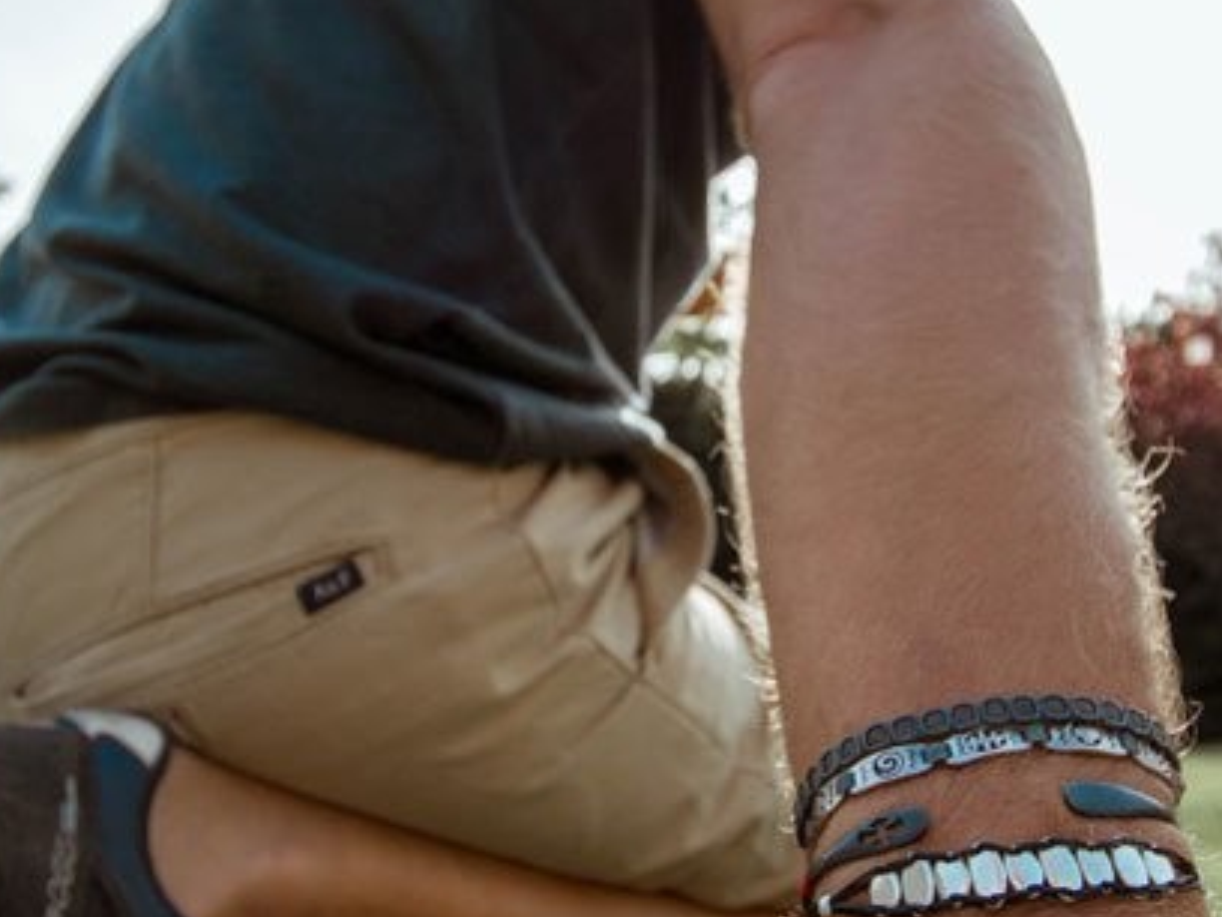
* **the woven bracelet near (980, 741) actual length (m):** 0.07
* **depth order the khaki shorts vs the silver beaded bracelet near (1004, 879) - farther:** khaki shorts
* **the woven bracelet near (980, 741) distance from lens (m):** 0.39
